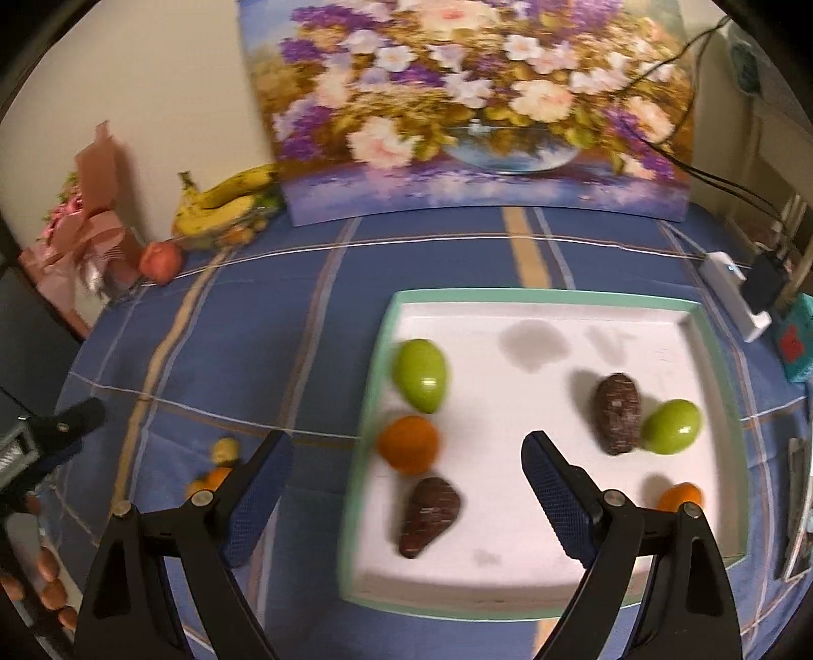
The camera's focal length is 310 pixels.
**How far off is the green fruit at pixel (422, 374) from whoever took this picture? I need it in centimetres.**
20.4cm from the camera.

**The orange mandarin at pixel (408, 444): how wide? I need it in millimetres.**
37mm or so.

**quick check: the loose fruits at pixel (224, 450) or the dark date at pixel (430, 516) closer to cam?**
the dark date

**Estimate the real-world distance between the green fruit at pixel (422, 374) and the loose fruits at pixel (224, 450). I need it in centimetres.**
I'd say 17.1cm.

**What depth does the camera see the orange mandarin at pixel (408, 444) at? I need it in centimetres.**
18.0cm, roughly.

